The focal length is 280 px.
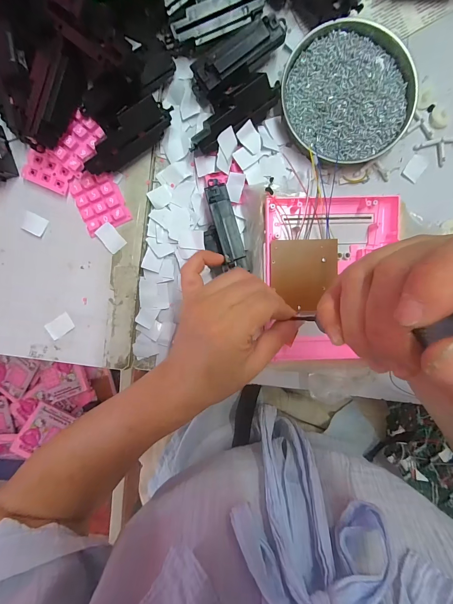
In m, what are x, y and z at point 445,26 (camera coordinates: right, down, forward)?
(0.237, -0.297, 0.307)

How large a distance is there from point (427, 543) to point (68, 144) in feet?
1.507

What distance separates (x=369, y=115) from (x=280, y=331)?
0.248 metres

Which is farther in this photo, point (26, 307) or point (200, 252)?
point (26, 307)

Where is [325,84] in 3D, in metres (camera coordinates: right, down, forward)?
(0.103, -0.226, 0.296)

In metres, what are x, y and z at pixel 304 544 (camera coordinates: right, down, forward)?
(0.055, 0.171, 0.201)

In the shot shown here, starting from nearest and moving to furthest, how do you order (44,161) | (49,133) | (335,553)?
(335,553) < (49,133) < (44,161)

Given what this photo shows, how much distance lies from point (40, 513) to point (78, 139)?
1.154 ft

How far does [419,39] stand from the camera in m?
0.308

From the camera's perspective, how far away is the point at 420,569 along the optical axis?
0.187 metres

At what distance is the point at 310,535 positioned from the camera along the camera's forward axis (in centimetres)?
20.6

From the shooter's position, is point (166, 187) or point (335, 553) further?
point (166, 187)

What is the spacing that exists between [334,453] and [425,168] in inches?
12.77

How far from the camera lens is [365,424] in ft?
1.283

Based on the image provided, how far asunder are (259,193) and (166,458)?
13.72 inches

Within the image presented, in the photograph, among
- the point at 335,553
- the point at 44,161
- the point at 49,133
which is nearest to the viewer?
the point at 335,553

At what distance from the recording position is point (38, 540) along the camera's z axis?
0.213m

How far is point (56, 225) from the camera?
0.312 meters

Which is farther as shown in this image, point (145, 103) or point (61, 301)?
point (61, 301)

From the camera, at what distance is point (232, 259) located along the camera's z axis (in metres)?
0.288

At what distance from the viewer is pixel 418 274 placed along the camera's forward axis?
0.097 metres

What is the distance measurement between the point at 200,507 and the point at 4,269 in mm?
316

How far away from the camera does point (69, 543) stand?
0.715ft
